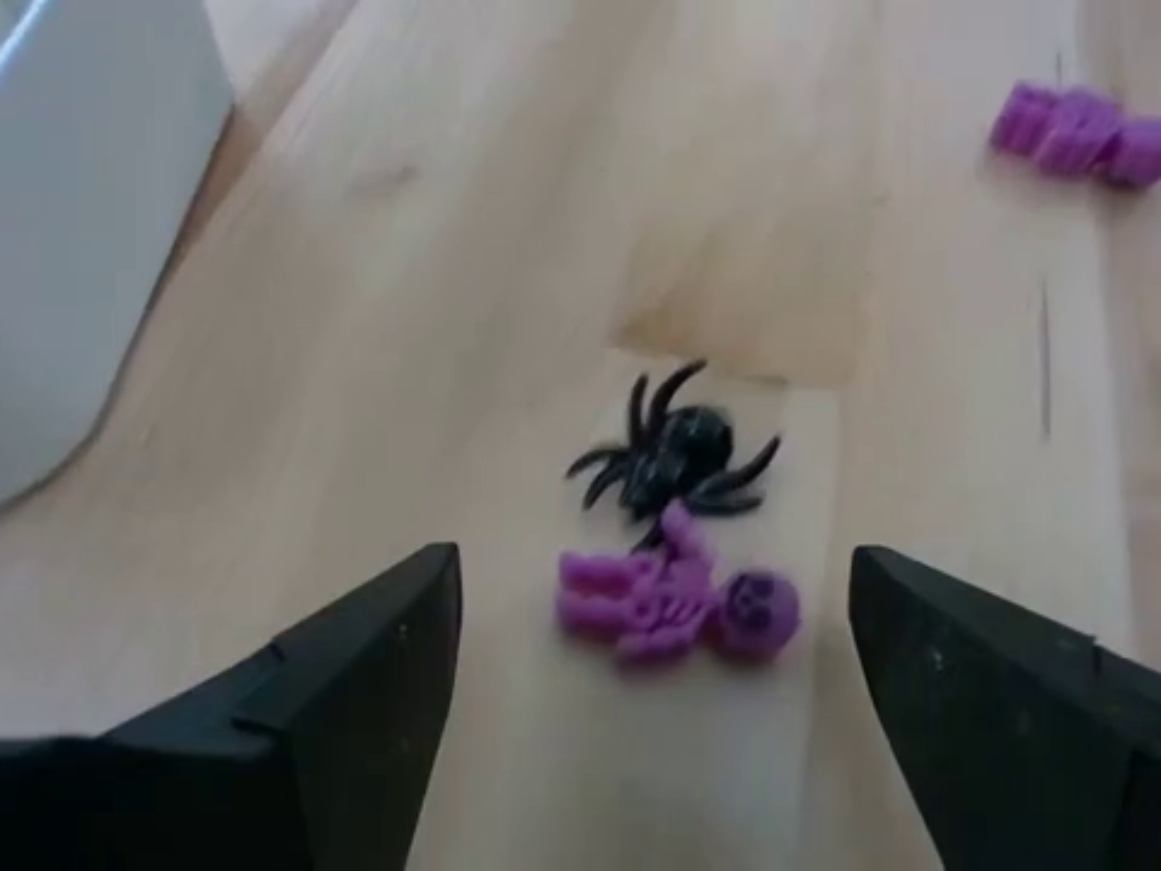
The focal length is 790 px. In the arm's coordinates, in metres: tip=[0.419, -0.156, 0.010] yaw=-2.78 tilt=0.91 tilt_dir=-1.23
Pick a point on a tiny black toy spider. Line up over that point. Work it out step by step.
Tiny black toy spider: at (673, 456)
Going straight down, the gripper lands at: (659, 582)
Offset right in the image: about 0.003 m
Offset up in the image: about 0.023 m
Image right, in the arm's axes = (cos(yaw), sin(yaw)) = (cos(-2.78), sin(-2.78)) = (-0.935, -0.354)
Image up, in the arm's axes = (-sin(yaw), cos(yaw)) = (0.354, -0.935)
Move = offset right * image right + offset up * image up = 0.003 * (-0.935, -0.354) + 0.023 * (0.354, -0.935) = (0.005, -0.023) m
New position = tip + move = (0.419, -0.156) + (0.005, -0.023) = (0.424, -0.179) m
Distance to move = sqrt(0.005^2 + (-0.023)^2) = 0.024 m
Lined up to begin with (within 0.02 m)? 0.024 >= 0.02, so no
